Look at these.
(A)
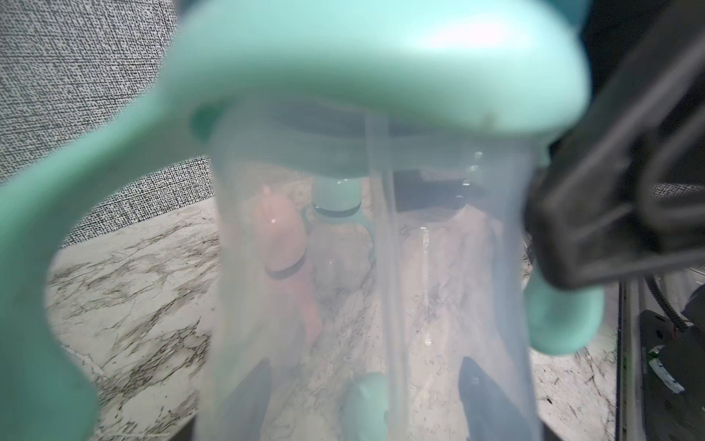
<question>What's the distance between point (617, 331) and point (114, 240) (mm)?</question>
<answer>763 mm.</answer>
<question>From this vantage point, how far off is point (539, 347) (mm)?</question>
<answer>101 mm.</answer>
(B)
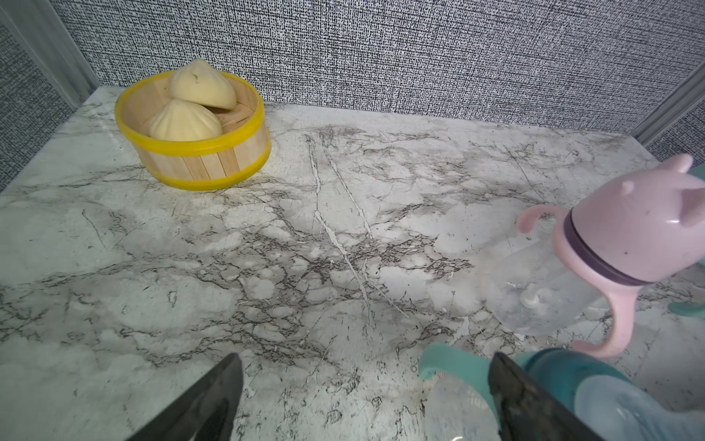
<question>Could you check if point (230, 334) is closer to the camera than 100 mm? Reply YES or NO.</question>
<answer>NO.</answer>
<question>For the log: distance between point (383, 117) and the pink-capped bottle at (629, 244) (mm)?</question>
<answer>376 mm.</answer>
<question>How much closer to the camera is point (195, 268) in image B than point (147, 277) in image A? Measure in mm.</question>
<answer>95 mm.</answer>
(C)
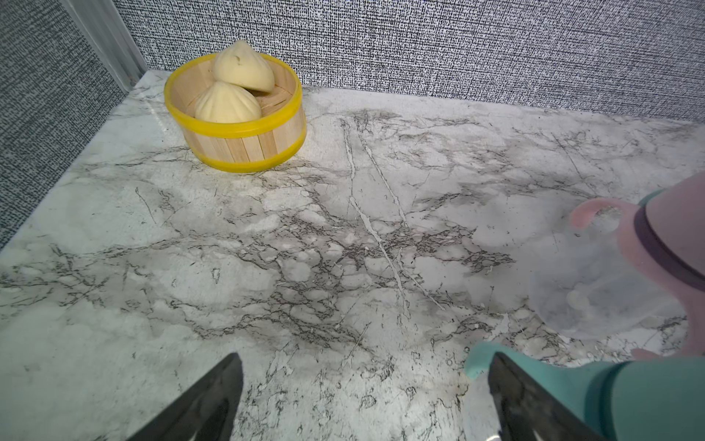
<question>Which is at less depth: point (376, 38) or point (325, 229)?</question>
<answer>Point (325, 229).</answer>
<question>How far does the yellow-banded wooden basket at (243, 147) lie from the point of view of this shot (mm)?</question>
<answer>284 mm.</answer>
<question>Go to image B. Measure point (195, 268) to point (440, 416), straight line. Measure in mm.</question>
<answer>266 mm.</answer>
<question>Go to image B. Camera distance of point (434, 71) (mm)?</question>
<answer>459 mm.</answer>
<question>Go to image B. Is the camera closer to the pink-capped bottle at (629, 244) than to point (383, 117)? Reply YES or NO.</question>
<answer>YES.</answer>
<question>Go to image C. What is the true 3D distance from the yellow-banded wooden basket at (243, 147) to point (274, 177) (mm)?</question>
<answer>47 mm.</answer>
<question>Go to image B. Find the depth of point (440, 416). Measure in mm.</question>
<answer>214 mm.</answer>
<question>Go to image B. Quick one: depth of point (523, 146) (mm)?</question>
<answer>472 mm.</answer>
